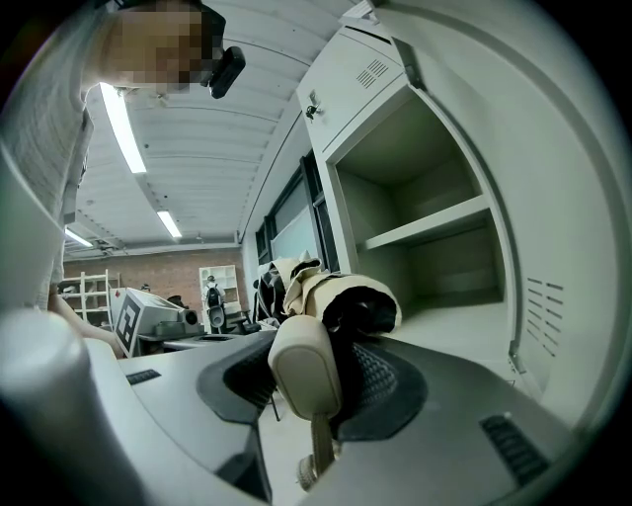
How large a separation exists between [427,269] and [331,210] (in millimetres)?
433

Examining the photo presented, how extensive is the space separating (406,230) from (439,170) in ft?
1.271

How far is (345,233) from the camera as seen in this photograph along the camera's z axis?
0.297 metres

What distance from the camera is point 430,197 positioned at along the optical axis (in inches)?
17.04

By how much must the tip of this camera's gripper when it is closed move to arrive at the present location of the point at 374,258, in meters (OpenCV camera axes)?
(0.154, -0.043, 0.245)

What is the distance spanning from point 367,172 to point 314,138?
17.4 centimetres

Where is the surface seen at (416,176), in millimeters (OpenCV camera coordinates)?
(367, -282, 443)

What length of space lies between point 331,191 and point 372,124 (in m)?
0.160

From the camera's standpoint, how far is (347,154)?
11.71 inches

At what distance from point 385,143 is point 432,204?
303 mm

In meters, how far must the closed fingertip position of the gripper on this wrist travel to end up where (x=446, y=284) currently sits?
0.558

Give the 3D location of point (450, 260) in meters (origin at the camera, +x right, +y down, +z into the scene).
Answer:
(0.458, 0.020, 0.400)

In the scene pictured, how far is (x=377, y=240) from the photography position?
29.2 centimetres

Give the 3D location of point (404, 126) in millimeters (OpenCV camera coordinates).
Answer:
(188, -267, 228)

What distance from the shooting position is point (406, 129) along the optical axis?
236 mm

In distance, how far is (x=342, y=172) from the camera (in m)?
0.355

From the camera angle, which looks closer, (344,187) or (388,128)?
(388,128)

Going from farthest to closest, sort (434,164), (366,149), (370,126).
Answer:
(434,164) > (366,149) > (370,126)

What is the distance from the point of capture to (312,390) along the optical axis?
64mm

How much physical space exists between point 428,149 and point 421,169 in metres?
0.106

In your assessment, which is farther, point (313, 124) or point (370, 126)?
point (313, 124)

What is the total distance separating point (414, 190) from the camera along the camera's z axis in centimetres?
47.5

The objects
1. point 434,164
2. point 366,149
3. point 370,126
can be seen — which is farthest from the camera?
point 434,164

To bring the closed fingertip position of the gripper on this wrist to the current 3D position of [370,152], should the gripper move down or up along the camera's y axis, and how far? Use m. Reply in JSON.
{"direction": "up", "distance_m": 0.295}

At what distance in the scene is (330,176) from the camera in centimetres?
31.4

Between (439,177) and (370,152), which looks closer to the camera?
(370,152)
